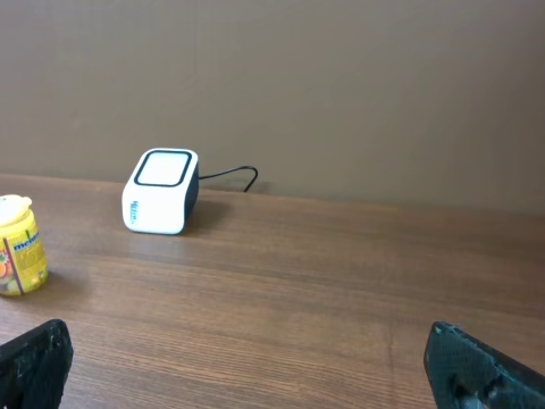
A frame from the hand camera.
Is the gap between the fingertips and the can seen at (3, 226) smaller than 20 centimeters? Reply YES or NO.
NO.
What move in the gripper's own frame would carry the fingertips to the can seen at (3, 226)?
24.4 centimeters left, 10.1 centimeters down, 24.7 centimeters forward.
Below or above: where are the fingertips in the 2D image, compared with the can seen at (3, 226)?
Below.
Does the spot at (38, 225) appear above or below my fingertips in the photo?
Above.
